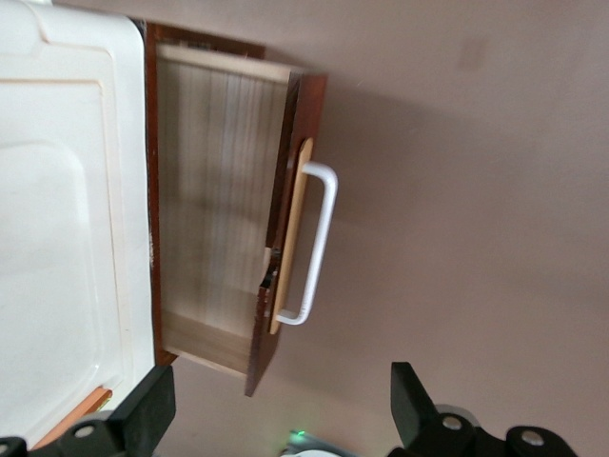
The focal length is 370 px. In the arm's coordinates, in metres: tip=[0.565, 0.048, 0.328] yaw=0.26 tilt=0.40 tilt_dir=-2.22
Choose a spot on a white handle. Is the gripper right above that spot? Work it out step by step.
White handle: pixel (314, 168)
Spot straight below the gripper: (380, 174)
Gap right in the image ~ -0.037 m
Gap up in the image ~ 0.039 m
Image right, in the arm's axes = (cos(yaw), sin(yaw)) = (cos(0.26), sin(0.26)) = (0.966, 0.257)
Image up, in the arm's axes = (-sin(yaw), cos(yaw)) = (-0.257, 0.966)
Move = gap right * image right + gap up * image up = -0.037 * (0.966, 0.257) + 0.039 * (-0.257, 0.966) = (-0.046, 0.028) m
New position = tip + move = (0.565, 0.048) + (-0.046, 0.028) = (0.519, 0.076) m
Length of the move = sqrt((-0.046)**2 + 0.028**2) = 0.054 m
Lined up (within 0.02 m)? 0.054 >= 0.02, so no
